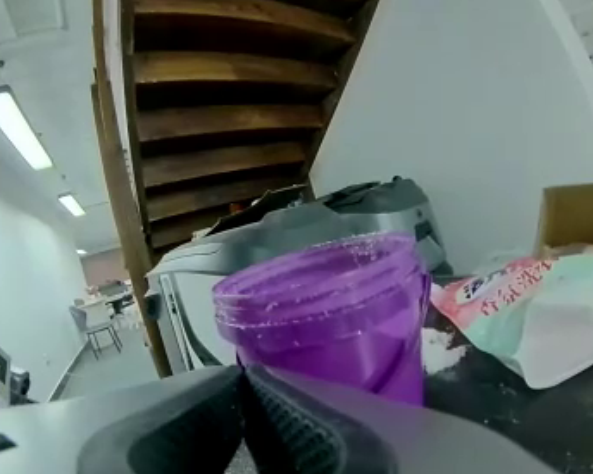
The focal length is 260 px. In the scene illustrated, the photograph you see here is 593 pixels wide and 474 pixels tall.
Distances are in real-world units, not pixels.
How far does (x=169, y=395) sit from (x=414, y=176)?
153.8 centimetres

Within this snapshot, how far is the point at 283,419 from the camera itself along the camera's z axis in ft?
0.268

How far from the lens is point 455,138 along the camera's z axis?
116.9 cm

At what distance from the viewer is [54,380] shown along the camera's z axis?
1.995 metres

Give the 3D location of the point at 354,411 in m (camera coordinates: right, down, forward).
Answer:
(0.019, 0.053, 0.072)

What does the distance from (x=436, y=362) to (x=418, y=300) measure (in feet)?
0.599

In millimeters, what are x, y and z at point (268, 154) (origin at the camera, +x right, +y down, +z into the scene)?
(-183, -559, 1698)

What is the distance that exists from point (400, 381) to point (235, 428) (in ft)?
0.395

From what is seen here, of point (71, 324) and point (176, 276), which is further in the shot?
point (71, 324)

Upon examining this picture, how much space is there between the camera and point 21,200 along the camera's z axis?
211.7 centimetres

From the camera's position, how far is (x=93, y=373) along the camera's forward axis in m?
2.459

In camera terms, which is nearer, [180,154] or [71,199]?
[180,154]

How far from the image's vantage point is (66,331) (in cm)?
266.8

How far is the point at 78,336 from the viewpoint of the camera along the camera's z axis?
2993 millimetres

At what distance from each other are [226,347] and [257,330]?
1.472ft

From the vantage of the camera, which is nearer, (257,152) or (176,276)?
(176,276)

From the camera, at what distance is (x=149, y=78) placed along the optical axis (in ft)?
2.787
